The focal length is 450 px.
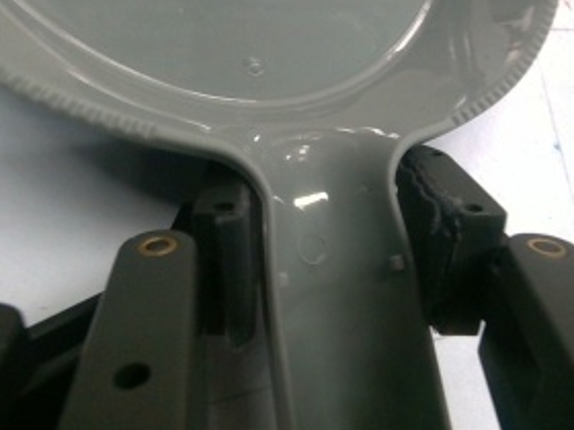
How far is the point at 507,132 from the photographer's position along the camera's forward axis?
14.2cm

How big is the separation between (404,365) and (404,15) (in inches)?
4.06

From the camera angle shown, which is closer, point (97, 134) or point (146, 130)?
point (146, 130)

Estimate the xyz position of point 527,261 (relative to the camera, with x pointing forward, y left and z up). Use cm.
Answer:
(7.1, -3.9, -0.7)

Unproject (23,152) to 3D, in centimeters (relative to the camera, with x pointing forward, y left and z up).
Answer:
(9.8, 5.8, 1.4)

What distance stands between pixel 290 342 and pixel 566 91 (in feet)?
0.45

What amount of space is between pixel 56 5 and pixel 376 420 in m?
0.11

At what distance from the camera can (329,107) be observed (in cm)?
11.4

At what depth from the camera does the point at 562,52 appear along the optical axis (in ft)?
0.51

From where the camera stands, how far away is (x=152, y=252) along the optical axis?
73mm

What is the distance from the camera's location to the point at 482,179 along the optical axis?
13.6 centimetres

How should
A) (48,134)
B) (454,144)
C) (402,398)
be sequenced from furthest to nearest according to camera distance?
(454,144)
(48,134)
(402,398)

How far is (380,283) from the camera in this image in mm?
89

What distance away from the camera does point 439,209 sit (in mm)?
81

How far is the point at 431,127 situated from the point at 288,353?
62 mm

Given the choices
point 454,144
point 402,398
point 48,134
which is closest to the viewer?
point 402,398

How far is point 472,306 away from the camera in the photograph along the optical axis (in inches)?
3.26

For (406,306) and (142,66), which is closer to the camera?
(406,306)

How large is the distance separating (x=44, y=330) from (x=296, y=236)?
0.155ft

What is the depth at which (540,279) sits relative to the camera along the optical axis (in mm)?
67

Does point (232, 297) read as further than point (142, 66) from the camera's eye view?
No

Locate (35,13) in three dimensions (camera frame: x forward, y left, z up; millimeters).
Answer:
(96, 53, 43)
